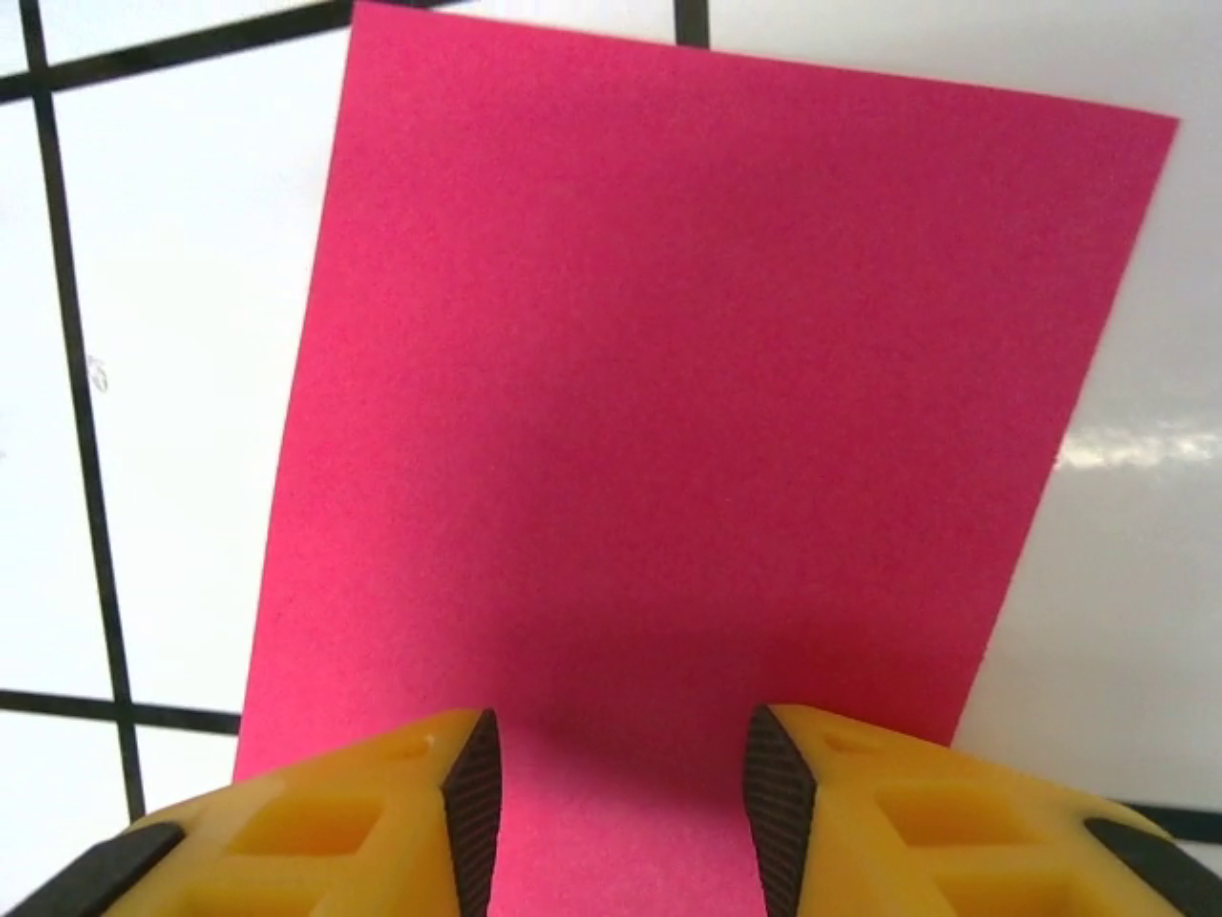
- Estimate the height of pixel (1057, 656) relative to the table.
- around 0.0 centimetres
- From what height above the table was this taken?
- around 9.0 centimetres
